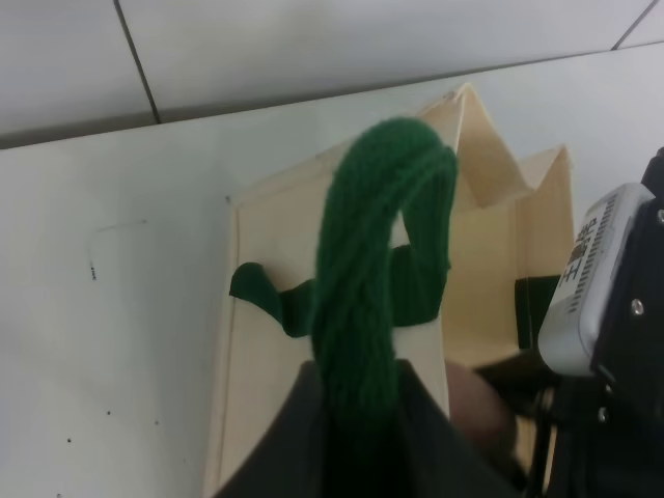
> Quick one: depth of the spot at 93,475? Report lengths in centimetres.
It's about 44.3 cm away.
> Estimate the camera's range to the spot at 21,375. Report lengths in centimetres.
45.4 cm.
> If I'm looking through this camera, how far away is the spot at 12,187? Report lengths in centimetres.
48.4 cm.
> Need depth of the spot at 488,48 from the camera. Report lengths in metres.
0.530 m.
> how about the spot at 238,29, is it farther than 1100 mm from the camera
no
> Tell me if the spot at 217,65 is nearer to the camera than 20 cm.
no
